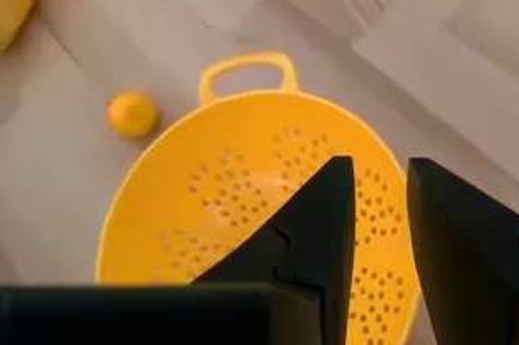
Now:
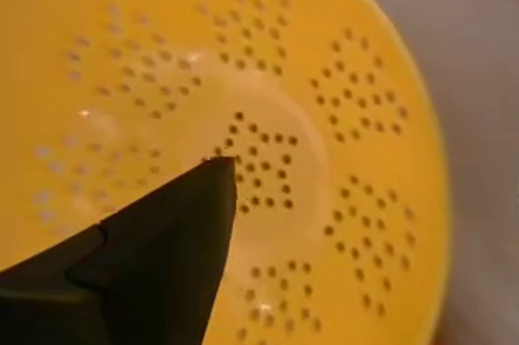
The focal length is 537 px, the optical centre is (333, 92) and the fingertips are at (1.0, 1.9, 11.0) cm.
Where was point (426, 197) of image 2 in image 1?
[408, 269]
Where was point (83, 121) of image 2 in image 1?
[189, 221]
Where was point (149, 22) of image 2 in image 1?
[245, 161]
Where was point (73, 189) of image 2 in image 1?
[175, 265]
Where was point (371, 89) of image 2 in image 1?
[378, 208]
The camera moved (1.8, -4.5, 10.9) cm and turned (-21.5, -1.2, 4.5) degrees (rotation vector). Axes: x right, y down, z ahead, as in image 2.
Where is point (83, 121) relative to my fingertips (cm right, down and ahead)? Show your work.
Match in image 1: (189, 221)
Lens distortion: small
Corrected for the turn = (189, 221) rotated by (21.5, 1.2, -4.5) degrees = (206, 27)
Disparity in x = 206 - 83 = 123 px
Pixels from centre = 206 - 333 = -127 px
Depth = (focal length * move right - pixels from centre * move ahead) / disparity = (537 * 1.8 - (-127) * 10.9) / 123 = (966.6 - (-1384.3)) / 123 = 2350.9 / 123 = 19.1 cm
Right of the camera = (x - centre x) * depth / focal length = (83 - 333) * 19.1 / 537 = -8.9 cm
Down from the camera = (y - centre y) * depth / focal length = (121 - 92) * 19.1 / 537 = 1.0 cm
From the fingertips = (right, down, depth) - fingertips = (-8.9, 1.0, 19.1) - (1.0, 1.9, 11.0) = (-9.9, -0.9, 8.1) cm
Would the fingertips close on that exact spot? no
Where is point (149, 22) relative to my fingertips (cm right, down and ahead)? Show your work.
Match in image 1: (245, 161)
Lens distortion: small
Corrected for the turn = (245, 161) rotated by (21.5, 1.2, -4.5) degrees = (253, -37)
Disparity in x = 253 - 149 = 104 px
Pixels from centre = 253 - 333 = -80 px
Depth = (focal length * move right - pixels from centre * move ahead) / disparity = (537 * 1.8 - (-80) * 10.9) / 104 = (966.6 - (-872)) / 104 = 1838.6 / 104 = 17.7 cm
Right of the camera = (x - centre x) * depth / focal length = (149 - 333) * 17.7 / 537 = -6.1 cm
Down from the camera = (y - centre y) * depth / focal length = (22 - 92) * 17.7 / 537 = -2.3 cm
From the fingertips = (right, down, depth) - fingertips = (-6.1, -2.3, 17.7) - (1.0, 1.9, 11.0) = (-7.1, -4.2, 6.7) cm
Would the fingertips close on that exact spot? no
